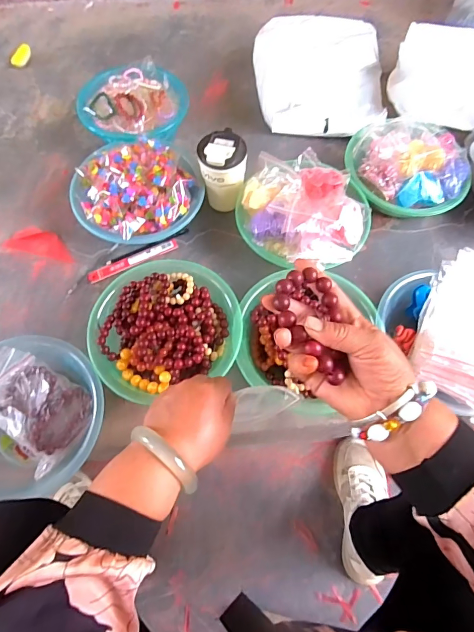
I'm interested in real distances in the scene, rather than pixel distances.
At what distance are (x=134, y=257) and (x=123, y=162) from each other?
167 mm

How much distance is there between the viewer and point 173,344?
59.6cm

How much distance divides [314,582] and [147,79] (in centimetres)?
107.1

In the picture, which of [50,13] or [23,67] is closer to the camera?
[23,67]

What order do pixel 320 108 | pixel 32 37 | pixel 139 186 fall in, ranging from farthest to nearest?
pixel 32 37, pixel 320 108, pixel 139 186

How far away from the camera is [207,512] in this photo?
732mm

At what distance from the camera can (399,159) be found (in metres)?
0.705

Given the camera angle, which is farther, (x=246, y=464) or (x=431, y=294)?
(x=246, y=464)

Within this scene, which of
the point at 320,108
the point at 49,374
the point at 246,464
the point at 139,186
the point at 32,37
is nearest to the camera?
the point at 49,374

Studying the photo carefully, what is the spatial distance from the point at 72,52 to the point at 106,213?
625 millimetres

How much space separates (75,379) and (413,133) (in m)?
0.771

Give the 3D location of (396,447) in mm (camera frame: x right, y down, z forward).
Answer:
(123, 102, 296)

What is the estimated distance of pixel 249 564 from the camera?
700mm

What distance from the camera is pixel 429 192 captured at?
27.95 inches

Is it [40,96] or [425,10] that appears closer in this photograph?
[40,96]

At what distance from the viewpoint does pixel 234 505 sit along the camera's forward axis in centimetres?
74.1

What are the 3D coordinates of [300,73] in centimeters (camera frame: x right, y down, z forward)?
(14.7, -56.1, 88.5)

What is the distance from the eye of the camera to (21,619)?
0.247m

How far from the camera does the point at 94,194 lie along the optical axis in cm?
67.2

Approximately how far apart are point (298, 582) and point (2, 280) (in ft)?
2.533

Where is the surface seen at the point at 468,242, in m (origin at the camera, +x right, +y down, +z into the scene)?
(0.460, -0.146, 0.763)

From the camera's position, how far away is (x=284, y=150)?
84.2 centimetres

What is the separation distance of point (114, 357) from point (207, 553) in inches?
16.28
